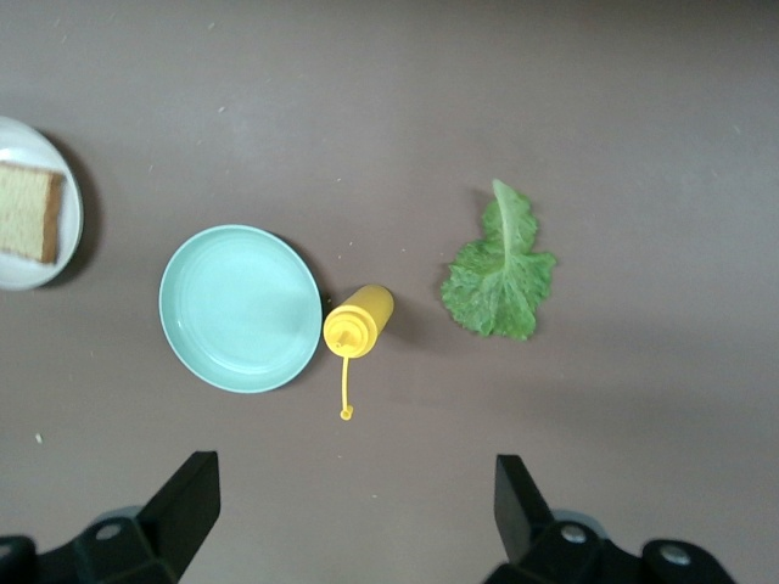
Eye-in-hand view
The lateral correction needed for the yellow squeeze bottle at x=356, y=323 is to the left.
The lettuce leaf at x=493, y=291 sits 512 mm from the camera.
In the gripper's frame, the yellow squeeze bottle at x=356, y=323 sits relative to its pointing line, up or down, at 8 mm up.
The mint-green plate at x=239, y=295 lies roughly 437 mm from the fingertips.
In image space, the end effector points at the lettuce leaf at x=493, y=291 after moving up.
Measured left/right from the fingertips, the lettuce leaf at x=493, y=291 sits 124 mm right.
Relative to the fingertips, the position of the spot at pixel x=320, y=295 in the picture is higher.
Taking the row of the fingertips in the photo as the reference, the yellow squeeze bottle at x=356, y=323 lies above it.
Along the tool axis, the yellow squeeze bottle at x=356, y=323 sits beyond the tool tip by 235 mm.
